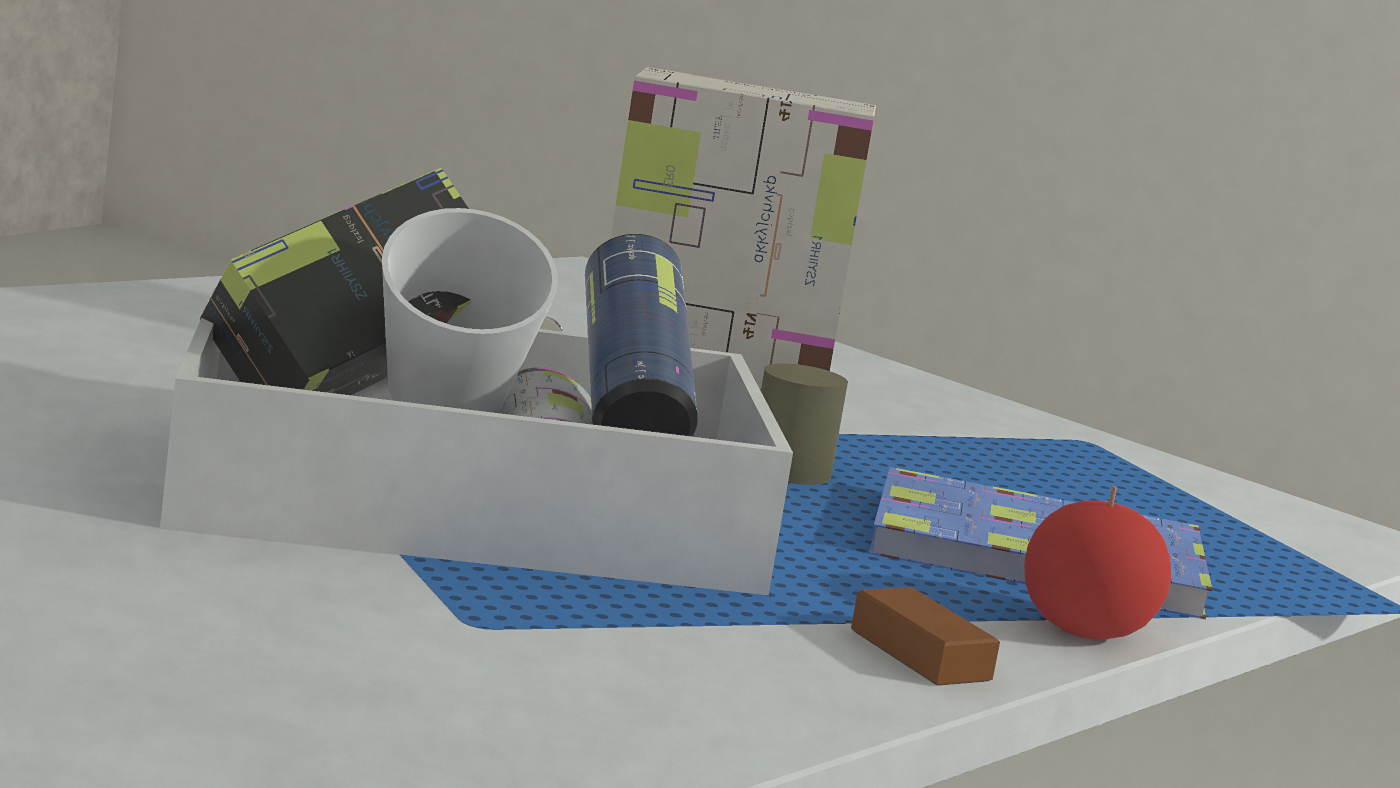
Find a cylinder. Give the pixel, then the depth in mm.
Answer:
(806, 416), 1350 mm

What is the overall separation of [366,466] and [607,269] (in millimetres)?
185

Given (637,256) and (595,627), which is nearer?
(595,627)

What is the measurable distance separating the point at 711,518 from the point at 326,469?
0.623 ft

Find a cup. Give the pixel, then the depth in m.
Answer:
[496, 293], 1.204 m

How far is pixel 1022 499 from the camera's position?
134.1 cm

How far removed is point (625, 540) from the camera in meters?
1.140

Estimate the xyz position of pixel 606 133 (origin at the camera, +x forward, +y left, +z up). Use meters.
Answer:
(4.940, 0.200, 0.558)

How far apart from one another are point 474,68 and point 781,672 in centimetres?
413.0

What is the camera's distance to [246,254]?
3.830ft

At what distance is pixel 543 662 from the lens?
102.0 cm

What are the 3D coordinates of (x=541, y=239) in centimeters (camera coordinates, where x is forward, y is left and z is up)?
(505.1, 34.7, 33.8)

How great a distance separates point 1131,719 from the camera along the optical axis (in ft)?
11.127

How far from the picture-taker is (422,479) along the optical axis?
44.10 inches

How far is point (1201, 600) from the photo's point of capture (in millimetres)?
1229

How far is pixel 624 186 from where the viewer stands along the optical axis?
4.595ft

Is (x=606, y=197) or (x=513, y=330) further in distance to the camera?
(x=606, y=197)

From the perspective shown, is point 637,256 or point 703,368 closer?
point 637,256

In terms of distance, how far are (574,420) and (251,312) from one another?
0.566ft
